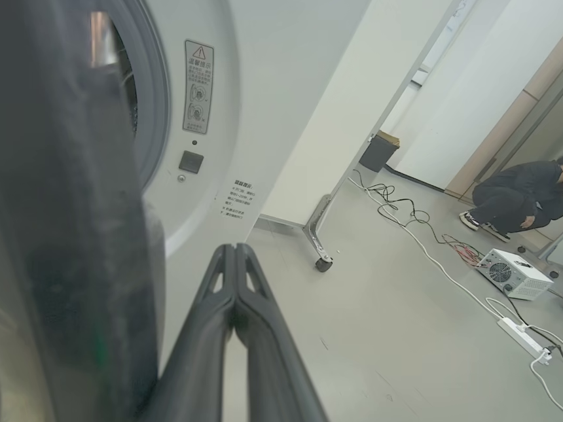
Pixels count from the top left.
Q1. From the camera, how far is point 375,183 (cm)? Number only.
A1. 267.7

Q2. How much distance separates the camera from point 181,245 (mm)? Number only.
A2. 357

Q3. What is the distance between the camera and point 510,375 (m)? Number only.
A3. 1.218

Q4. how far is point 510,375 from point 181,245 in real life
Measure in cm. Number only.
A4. 135.8

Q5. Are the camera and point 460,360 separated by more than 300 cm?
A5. Nope.

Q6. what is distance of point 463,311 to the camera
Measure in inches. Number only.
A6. 57.7

